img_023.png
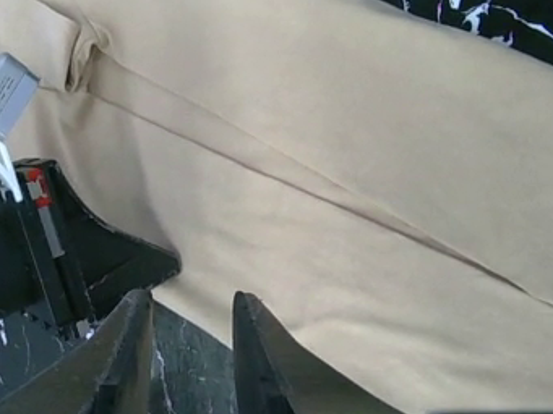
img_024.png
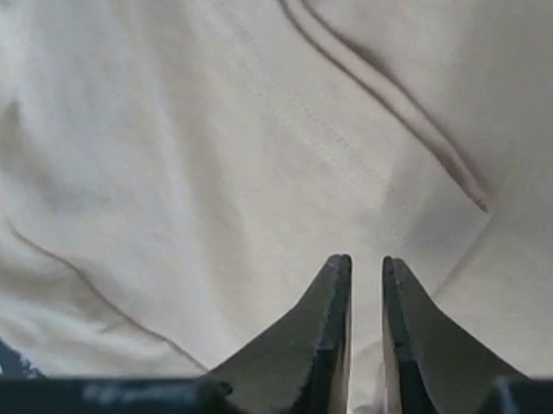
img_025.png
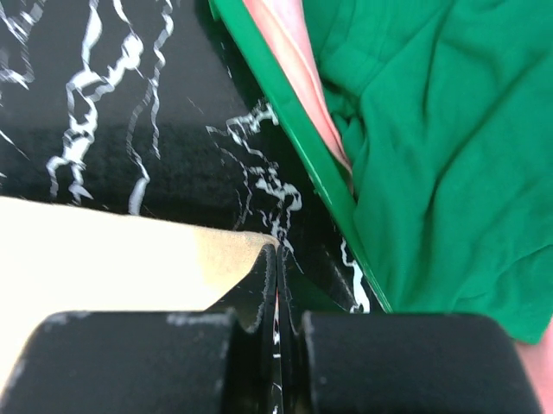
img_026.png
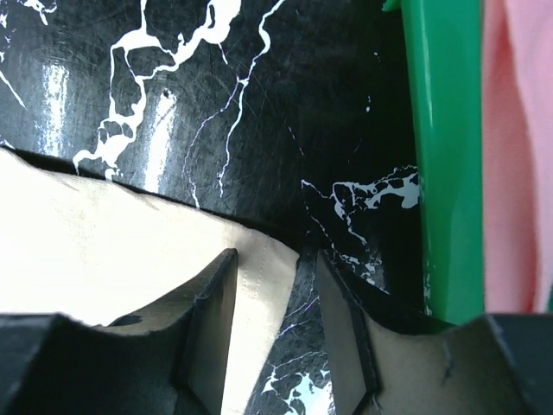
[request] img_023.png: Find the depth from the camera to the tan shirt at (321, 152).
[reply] It's roughly 15.2 inches from the lens.
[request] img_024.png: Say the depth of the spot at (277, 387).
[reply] The depth is 3.0 inches.
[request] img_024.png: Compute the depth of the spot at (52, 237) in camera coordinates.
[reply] 11.4 inches.
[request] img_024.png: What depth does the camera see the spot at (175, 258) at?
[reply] Approximately 9.5 inches.
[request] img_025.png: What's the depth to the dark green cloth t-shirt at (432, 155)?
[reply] Close to 6.1 inches.
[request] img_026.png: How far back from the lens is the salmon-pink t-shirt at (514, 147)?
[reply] The salmon-pink t-shirt at (514, 147) sits about 2.7 inches away.
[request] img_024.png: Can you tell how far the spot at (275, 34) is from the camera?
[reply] The depth is 7.4 inches.
